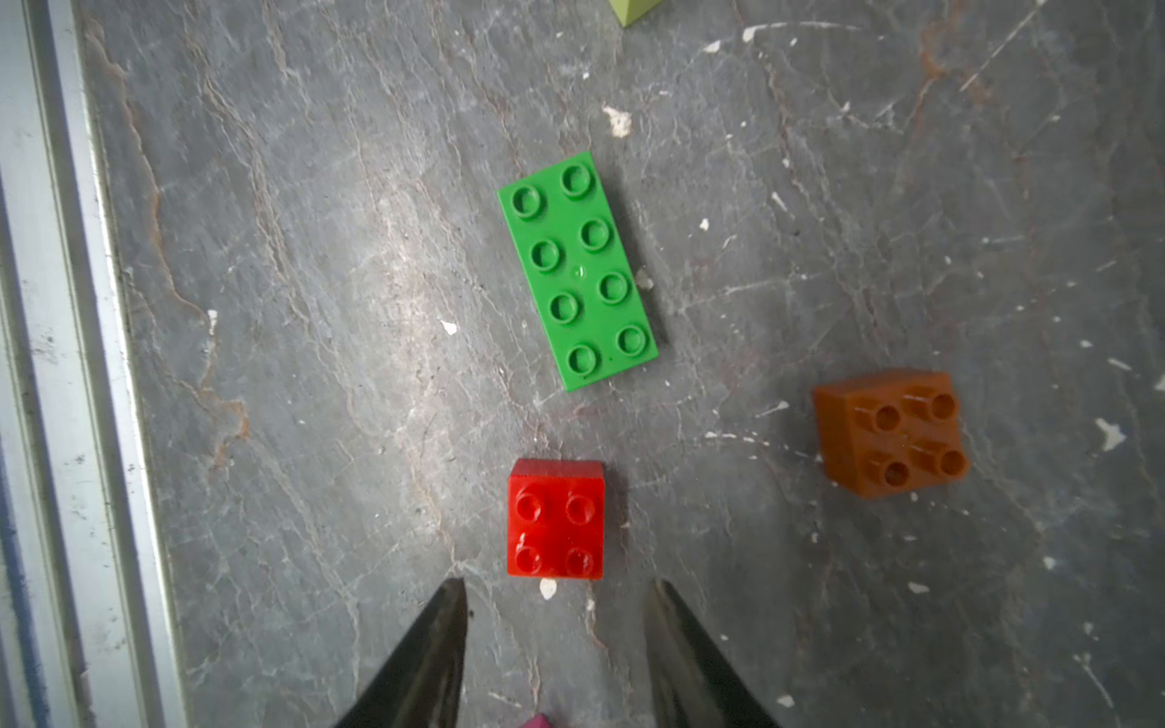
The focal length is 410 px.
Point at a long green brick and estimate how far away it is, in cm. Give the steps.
Pixel: (556, 208)
Edges: (530, 288), (625, 255)
Size in pixels = √((625 − 530)² + (288 − 255)²) = 101 px
Real size ≈ 3.1 cm
Depth = focal length × real size ÷ size in pixels = 410 × 3.1 ÷ 101 = 12.6 cm
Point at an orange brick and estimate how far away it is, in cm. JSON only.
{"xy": [888, 415], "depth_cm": 12.4}
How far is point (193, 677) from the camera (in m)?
0.164
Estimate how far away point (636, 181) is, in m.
0.144
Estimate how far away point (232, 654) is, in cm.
16.3
